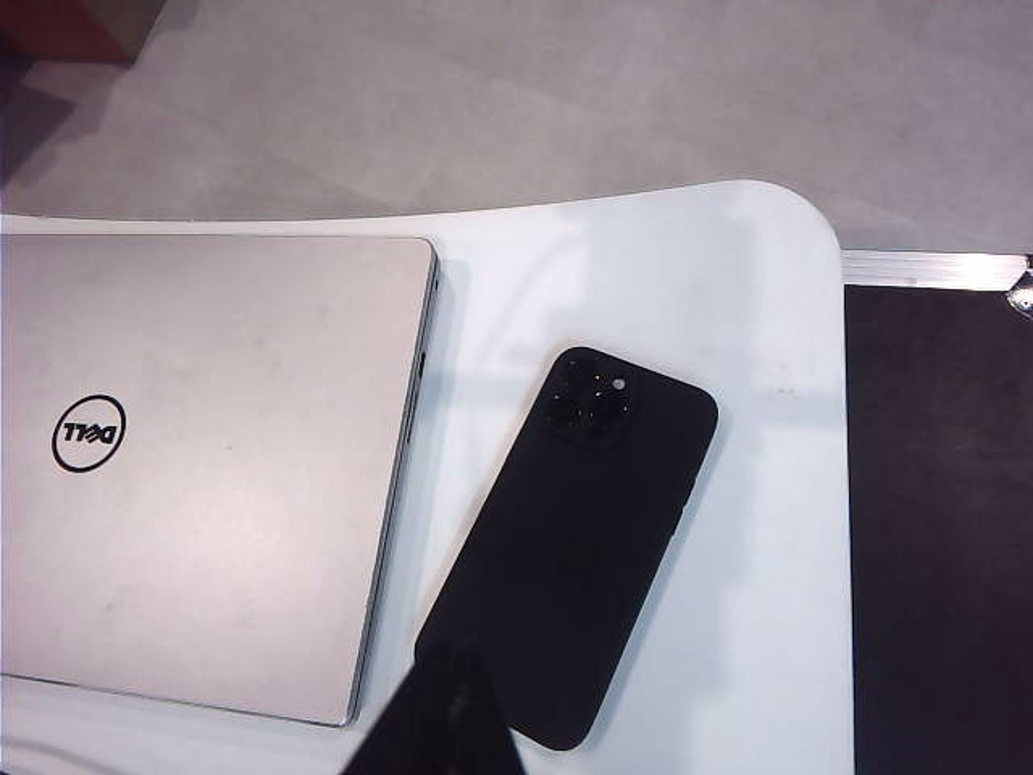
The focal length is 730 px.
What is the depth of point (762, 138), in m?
1.180
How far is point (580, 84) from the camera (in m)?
1.286
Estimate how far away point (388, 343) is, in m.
0.355
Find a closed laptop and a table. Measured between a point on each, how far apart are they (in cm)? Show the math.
Closed laptop: pixel (196, 486), depth: about 34.6 cm
Table: pixel (759, 486), depth: about 31.9 cm
Gap in the image plane: about 25.6 cm
Depth gap = 34.6 - 31.9 = 2.7 cm
Straight-line distance = sqrt(gap in the image plane^2 + depth gap^2) = sqrt(25.6^2 + 2.7^2) = 25.7 cm
